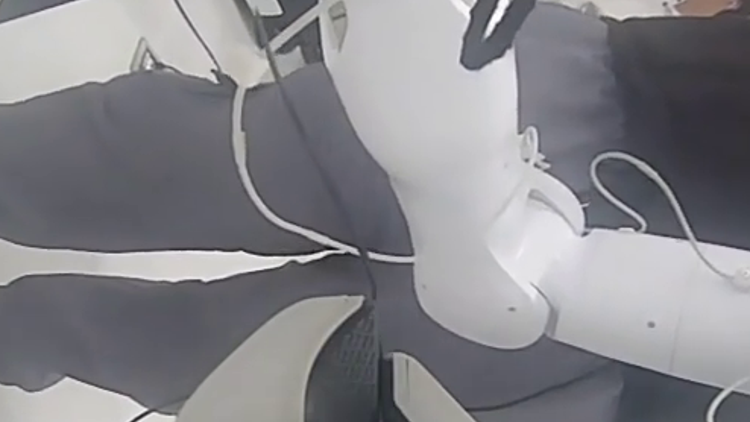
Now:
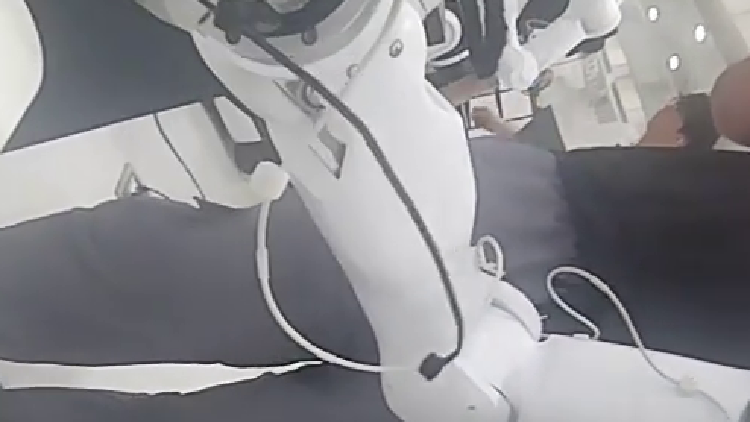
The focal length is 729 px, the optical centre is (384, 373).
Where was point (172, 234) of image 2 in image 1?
[189, 111]
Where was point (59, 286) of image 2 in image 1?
[73, 168]
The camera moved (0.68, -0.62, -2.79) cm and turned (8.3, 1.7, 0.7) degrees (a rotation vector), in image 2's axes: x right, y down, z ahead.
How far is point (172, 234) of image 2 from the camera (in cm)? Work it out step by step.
Same point in image 1: (189, 111)
Lens distortion: small
Without the rotation = (189, 111) rotated by (-8.3, -1.7, -0.7) degrees = (171, 226)
Shift in y = 226 - 234 = -8 px, too small to triangulate
Depth: about 88.3 cm
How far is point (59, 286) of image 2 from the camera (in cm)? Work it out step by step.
Same point in image 1: (73, 168)
Lens distortion: small
Without the rotation = (73, 168) rotated by (-8.3, -1.7, -0.7) degrees = (55, 280)
Shift in y = 280 - 286 = -6 px, too small to triangulate
Depth: about 91.0 cm
